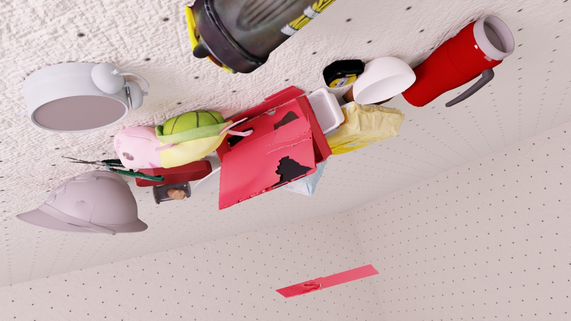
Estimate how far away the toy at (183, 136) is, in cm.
71.6
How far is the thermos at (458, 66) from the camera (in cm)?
74.1
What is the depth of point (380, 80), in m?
0.72
